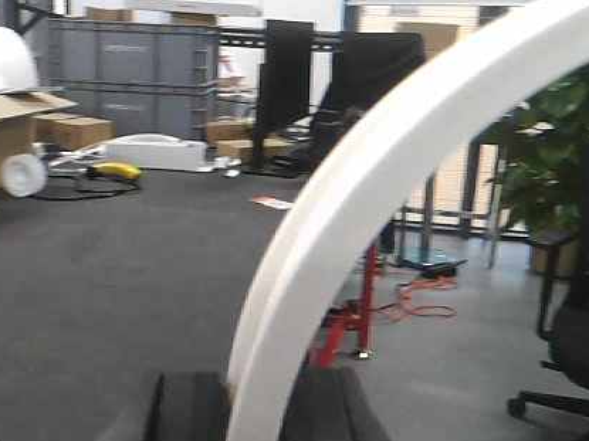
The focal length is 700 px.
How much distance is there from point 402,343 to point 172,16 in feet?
5.249

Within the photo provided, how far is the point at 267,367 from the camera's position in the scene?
0.092 metres

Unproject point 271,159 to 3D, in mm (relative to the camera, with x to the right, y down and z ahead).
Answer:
(-74, -200, 2291)

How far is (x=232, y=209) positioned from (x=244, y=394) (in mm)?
1648

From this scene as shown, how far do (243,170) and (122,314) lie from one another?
119.3cm

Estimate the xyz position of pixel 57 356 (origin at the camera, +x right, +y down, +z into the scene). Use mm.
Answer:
(-307, 177, 892)

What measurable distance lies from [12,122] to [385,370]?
61.79 inches

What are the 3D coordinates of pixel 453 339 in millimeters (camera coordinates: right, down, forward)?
(640, 483, 2916)

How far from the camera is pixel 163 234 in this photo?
4.849 ft

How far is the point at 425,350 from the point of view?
279.2cm

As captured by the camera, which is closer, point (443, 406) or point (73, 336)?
point (73, 336)

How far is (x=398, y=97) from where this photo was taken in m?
0.109

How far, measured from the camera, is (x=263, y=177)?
82.99 inches

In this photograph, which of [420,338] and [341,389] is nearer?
[341,389]

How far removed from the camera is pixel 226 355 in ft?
3.110

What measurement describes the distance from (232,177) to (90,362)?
122.8cm

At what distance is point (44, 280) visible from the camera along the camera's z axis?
117.0 cm

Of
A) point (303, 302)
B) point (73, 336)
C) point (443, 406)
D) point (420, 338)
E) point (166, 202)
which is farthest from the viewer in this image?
point (420, 338)

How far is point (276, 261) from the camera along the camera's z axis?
0.134 meters

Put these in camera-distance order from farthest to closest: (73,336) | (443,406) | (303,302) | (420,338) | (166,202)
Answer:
(420,338), (443,406), (166,202), (73,336), (303,302)

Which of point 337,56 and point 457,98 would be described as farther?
point 337,56

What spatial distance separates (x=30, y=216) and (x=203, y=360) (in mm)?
830

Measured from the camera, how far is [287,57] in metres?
2.074
